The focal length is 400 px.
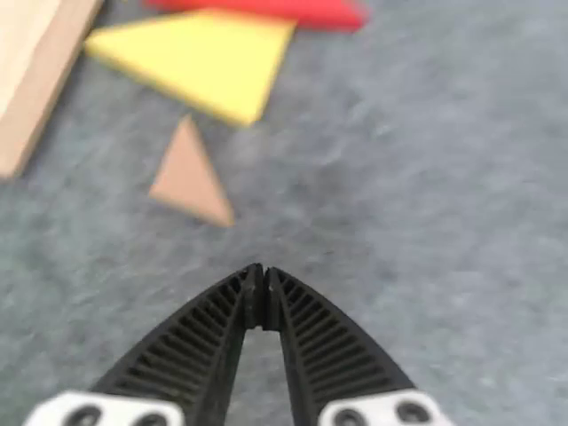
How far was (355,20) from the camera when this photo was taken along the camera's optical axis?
0.625 feet

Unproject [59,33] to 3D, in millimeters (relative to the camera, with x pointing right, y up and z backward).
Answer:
(-83, 65, -143)

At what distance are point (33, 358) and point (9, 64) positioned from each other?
101 millimetres

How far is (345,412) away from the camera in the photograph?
0.07 m

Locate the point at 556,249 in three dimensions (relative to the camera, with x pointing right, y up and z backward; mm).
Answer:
(165, -23, -251)

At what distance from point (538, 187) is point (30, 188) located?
266mm

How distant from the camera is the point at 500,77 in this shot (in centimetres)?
24.0

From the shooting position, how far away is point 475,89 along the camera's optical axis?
0.758ft

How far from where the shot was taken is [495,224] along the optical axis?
23.2cm

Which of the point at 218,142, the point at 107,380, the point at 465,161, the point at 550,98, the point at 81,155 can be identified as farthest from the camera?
the point at 550,98

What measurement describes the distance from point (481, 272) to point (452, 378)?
6.0 cm

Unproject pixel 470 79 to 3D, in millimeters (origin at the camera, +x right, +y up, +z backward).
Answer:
(102, 77, -230)

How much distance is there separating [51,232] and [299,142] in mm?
105

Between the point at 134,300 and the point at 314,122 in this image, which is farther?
the point at 314,122

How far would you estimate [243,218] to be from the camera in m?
0.17

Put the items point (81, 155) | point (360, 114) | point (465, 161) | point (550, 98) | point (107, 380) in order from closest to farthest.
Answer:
point (107, 380)
point (81, 155)
point (360, 114)
point (465, 161)
point (550, 98)

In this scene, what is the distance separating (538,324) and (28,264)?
264 millimetres

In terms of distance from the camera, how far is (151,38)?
0.507 feet

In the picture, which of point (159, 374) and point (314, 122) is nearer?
point (159, 374)

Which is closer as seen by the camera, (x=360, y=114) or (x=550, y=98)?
(x=360, y=114)

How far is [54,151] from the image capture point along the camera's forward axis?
0.14m

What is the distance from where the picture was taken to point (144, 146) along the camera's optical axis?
0.511 ft

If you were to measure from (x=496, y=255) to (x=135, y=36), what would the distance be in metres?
0.21
